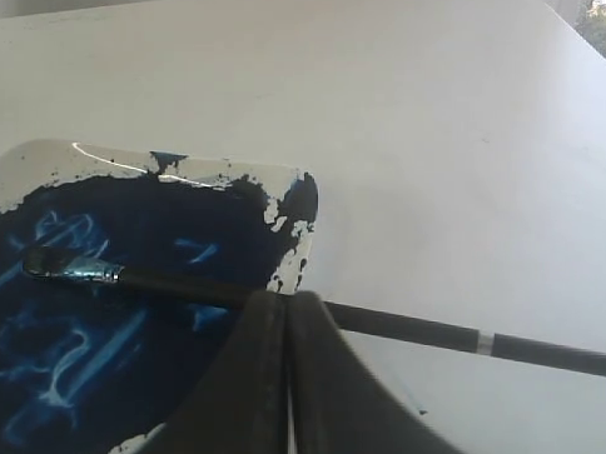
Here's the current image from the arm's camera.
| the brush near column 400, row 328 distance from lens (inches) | 12 |
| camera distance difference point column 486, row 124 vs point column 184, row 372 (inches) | 6 |
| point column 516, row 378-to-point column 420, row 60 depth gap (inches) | 9 |
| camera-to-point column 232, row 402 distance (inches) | 3 |
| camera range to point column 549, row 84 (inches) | 19 |
